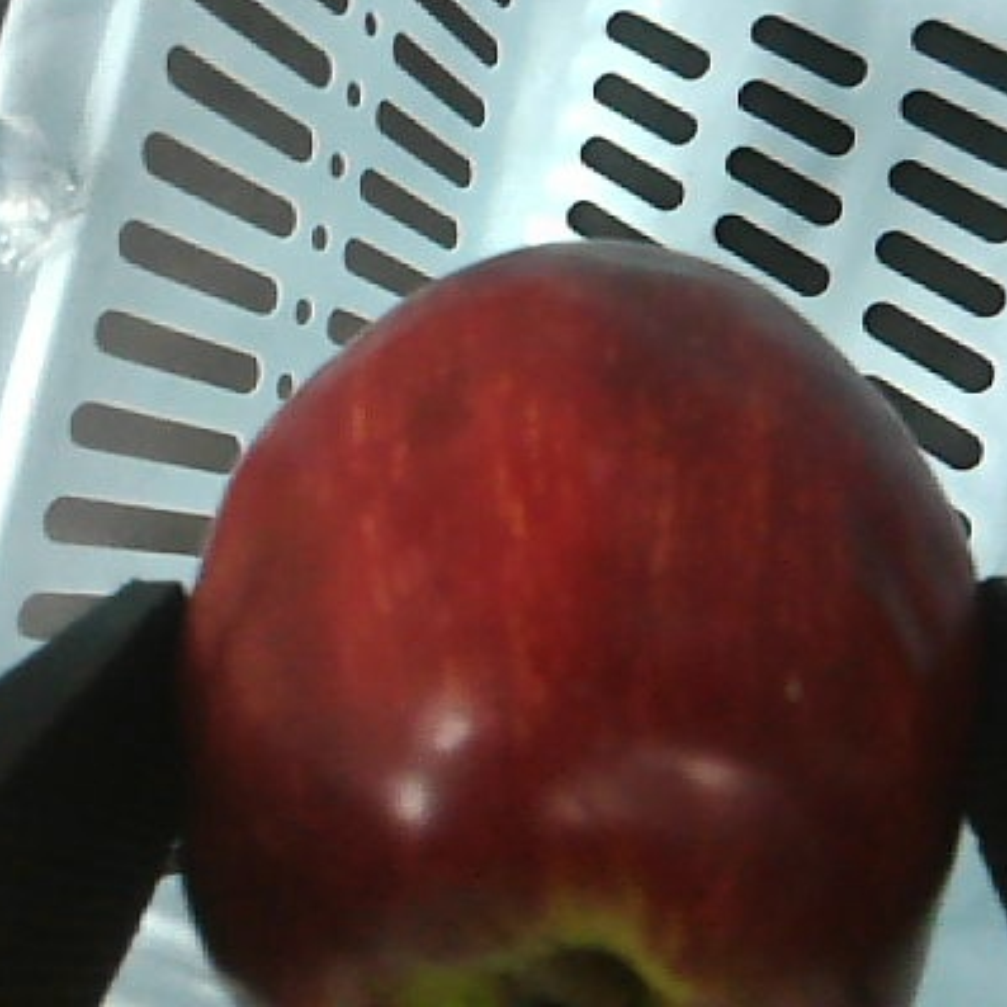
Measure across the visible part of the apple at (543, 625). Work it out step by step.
Real size ≈ 6.6 cm
Edges: (188, 625), (975, 625)
Apparent size = 975 - 188 = 787 px
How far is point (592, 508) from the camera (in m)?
0.09
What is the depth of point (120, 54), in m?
0.21
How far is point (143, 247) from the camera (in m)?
0.23
